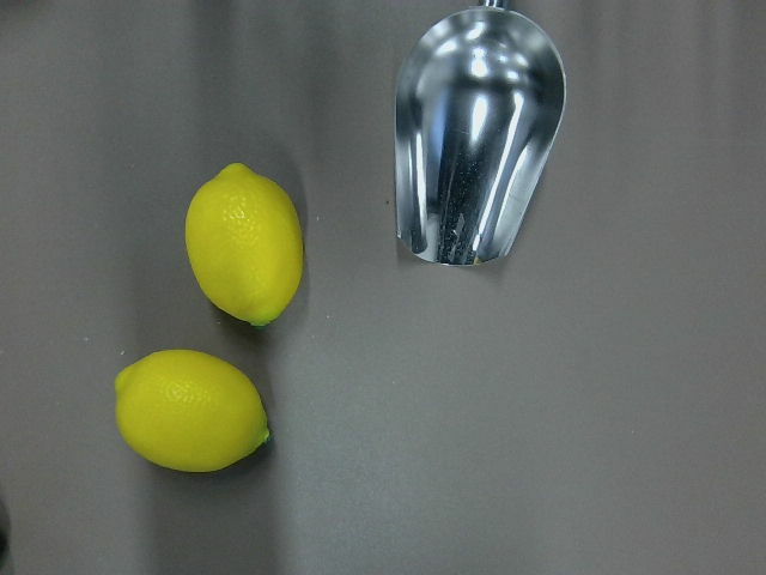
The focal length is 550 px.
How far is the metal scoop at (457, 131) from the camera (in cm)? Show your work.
Actual size ~ 9.3 cm
Edges: (396, 130), (554, 134)
Size in pixels = sqrt((554 - 396)**2 + (134 - 130)**2) = 158 px
Depth = focal length * actual size / size in pixels = 550 * 9.3 / 158 = 32.4 cm
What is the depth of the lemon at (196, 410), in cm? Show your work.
Actual size ~ 8.2 cm
Edges: (116, 410), (263, 410)
Size in pixels = 263 - 116 = 147 px
Depth = focal length * actual size / size in pixels = 550 * 8.2 / 147 = 30.7 cm
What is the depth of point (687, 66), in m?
0.360
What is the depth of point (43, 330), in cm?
36.1
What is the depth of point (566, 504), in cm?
38.1
